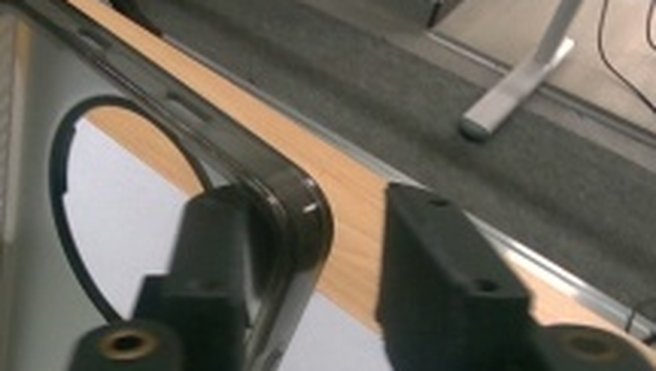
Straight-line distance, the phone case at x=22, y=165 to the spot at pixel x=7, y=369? 2.7 in
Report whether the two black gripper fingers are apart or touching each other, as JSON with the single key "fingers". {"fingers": "apart"}
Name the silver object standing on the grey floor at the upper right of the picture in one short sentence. It is a metal furniture leg with a foot.
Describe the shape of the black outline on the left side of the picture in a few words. A rounded ring
